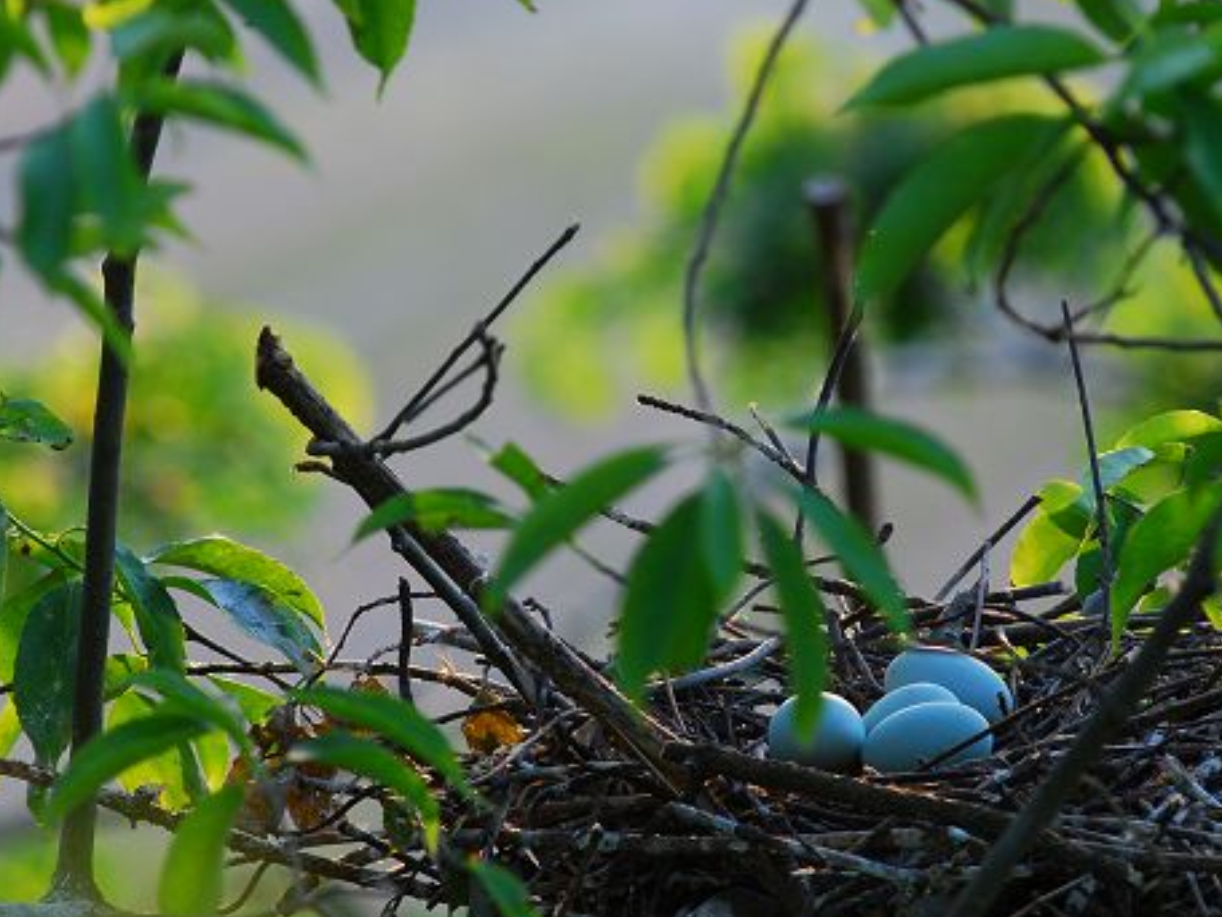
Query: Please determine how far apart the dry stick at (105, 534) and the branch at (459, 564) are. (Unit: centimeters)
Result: 13
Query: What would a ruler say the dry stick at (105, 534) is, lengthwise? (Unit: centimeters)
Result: 30
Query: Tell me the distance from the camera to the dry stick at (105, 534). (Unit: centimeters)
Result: 124
